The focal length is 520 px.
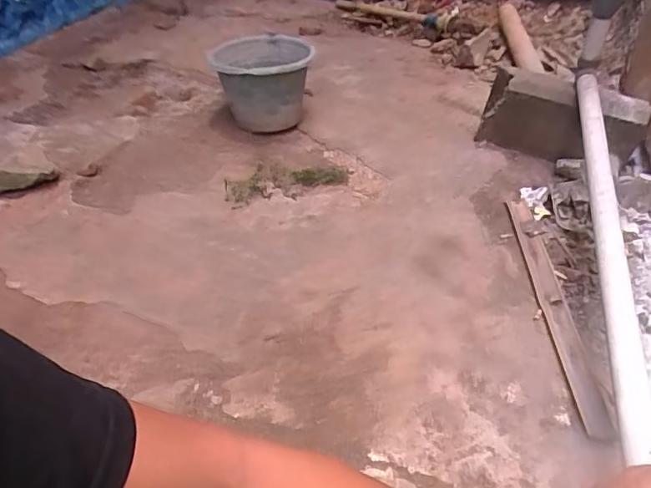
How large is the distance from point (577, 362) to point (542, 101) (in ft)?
2.198

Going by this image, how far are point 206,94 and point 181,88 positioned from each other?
0.076 m

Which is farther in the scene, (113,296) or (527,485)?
(113,296)

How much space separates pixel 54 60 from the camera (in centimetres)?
146.0

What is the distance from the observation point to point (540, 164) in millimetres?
1410

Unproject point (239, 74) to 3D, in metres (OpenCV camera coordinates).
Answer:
(-0.194, -0.380, 1.167)

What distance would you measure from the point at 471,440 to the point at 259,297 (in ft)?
1.429

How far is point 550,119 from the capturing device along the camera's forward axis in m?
1.304

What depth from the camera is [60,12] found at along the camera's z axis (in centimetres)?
165.5

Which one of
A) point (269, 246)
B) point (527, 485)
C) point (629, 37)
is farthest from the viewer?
point (629, 37)

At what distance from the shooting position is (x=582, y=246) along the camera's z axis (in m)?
1.118

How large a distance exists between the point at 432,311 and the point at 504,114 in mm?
660

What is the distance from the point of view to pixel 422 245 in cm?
109.3

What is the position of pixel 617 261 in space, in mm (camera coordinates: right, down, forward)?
(497, 29, 886)

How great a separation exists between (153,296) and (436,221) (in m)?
0.610

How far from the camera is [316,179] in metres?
1.263

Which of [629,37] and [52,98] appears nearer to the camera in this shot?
[52,98]

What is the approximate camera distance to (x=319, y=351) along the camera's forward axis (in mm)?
901

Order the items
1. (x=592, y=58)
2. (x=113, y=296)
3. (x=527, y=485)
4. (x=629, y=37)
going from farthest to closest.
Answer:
1. (x=629, y=37)
2. (x=592, y=58)
3. (x=113, y=296)
4. (x=527, y=485)

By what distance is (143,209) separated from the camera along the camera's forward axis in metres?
1.086

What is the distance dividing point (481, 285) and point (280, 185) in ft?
1.663

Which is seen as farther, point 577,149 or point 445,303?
point 577,149

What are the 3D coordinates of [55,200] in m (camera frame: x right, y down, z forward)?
(-0.563, -0.091, 1.083)
